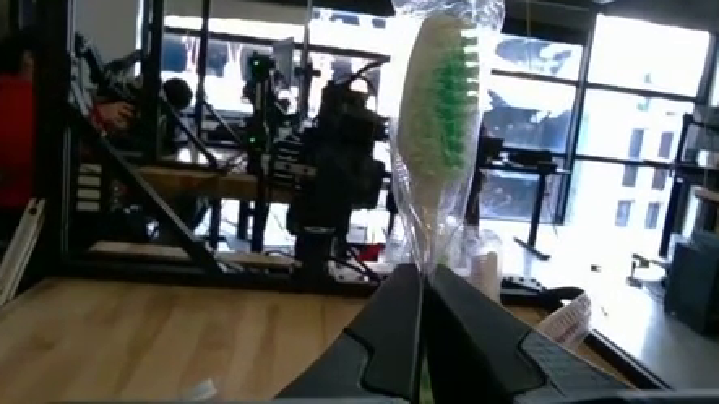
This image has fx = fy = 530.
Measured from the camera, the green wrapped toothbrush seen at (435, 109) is 11.1 centimetres away.
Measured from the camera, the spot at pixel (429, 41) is 11.4 centimetres away.
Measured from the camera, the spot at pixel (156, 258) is 78.5 centimetres away.
